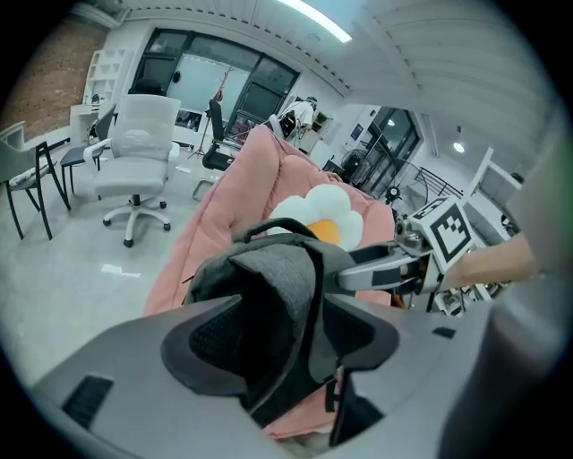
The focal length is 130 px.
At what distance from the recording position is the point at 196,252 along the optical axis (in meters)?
0.23

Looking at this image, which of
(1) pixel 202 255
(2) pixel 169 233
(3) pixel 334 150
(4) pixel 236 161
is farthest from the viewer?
(3) pixel 334 150

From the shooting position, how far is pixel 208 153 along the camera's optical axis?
1.12m

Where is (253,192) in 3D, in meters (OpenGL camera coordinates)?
(-0.085, 0.096, -0.345)

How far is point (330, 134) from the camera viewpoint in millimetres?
3067

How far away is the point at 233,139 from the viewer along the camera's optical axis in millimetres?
2837

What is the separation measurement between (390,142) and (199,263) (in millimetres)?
6571

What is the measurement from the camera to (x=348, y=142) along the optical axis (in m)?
3.34

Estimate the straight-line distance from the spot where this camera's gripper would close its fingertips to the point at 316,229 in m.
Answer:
0.32

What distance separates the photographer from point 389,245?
6.89 inches

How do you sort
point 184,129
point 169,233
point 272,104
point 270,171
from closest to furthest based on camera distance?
point 270,171, point 169,233, point 184,129, point 272,104

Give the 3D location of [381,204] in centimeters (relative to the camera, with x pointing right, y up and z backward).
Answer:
(41.8, 10.4, -51.3)

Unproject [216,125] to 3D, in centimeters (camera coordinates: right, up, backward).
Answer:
(-64.0, 95.3, -98.0)

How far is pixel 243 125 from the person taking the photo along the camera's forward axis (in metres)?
2.70

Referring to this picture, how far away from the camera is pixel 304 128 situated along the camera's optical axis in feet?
5.72

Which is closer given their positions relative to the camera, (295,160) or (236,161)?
(236,161)

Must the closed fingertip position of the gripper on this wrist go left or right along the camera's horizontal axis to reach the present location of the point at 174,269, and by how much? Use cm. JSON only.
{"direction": "left", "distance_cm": 21.6}

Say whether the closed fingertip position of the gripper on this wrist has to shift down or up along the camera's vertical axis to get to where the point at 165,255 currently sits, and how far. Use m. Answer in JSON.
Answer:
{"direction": "down", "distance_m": 0.132}

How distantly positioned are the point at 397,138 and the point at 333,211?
21.528ft

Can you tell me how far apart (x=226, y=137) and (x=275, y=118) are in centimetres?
205.8

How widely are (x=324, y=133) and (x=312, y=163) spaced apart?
9.842ft

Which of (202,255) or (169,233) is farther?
(169,233)

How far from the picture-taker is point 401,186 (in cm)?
506.4

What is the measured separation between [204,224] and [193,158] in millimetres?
2768

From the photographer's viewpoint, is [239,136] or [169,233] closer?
[169,233]

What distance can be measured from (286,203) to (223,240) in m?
0.20

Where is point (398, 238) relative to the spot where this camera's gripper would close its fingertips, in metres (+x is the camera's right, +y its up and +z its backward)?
(0.166, 0.039, -0.063)
